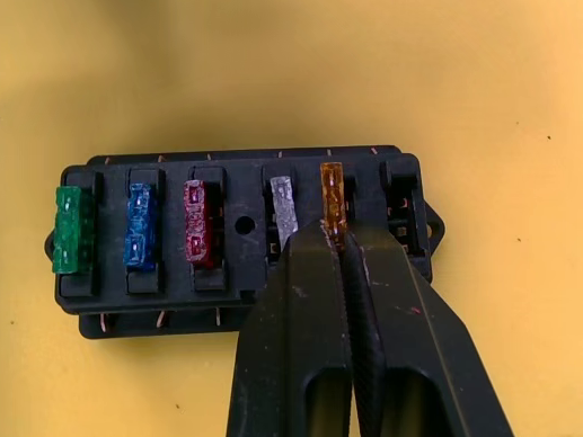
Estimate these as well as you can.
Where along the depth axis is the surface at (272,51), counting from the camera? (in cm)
About 14.2 centimetres.
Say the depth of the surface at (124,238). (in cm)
About 11.0 centimetres.
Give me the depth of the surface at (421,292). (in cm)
About 7.0 centimetres.
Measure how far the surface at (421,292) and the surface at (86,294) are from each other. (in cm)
About 8.0 centimetres.
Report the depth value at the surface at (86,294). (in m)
About 0.108 metres.
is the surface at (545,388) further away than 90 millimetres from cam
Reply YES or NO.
YES.
